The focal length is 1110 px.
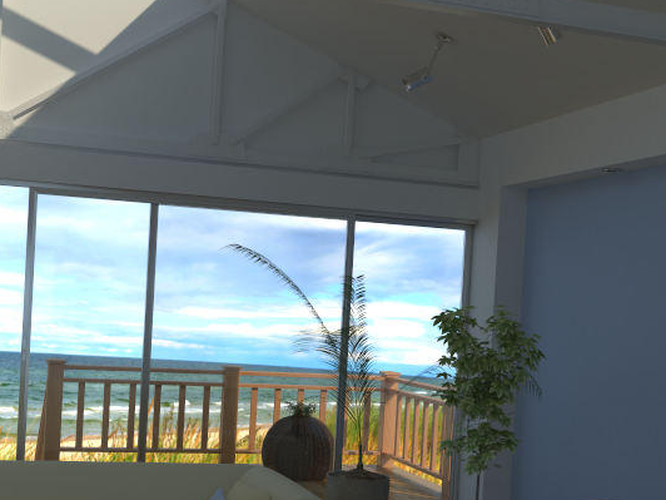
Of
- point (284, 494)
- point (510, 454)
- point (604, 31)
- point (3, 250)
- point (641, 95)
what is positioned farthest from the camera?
point (3, 250)

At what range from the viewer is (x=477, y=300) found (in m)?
7.49

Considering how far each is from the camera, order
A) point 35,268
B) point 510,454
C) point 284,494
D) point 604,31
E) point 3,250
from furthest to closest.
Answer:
point 3,250
point 510,454
point 35,268
point 284,494
point 604,31

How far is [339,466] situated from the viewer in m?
7.26

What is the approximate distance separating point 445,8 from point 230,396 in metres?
4.27

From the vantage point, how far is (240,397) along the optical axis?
7101 millimetres

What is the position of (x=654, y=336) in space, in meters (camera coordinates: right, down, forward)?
(1.70, 0.46, 5.81)

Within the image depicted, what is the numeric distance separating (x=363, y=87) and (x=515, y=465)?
2679 millimetres

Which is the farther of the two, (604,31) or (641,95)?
(641,95)

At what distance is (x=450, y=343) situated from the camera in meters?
5.30

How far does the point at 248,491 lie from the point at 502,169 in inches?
147

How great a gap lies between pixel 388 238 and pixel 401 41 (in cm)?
146

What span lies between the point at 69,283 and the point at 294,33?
2127 mm

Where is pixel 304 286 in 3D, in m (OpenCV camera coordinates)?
(-0.18, 0.24, 7.25)

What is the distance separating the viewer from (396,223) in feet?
24.6

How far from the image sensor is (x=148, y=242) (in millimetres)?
6965

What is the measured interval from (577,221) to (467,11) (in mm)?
3595

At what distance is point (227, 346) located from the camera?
709 centimetres

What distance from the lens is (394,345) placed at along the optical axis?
7481 millimetres

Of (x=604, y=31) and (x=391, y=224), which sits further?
(x=391, y=224)

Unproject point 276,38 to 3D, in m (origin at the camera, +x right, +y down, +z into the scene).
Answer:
(-0.36, -1.35, 7.28)

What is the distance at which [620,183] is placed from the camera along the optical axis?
6256mm

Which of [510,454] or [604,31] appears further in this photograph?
[510,454]
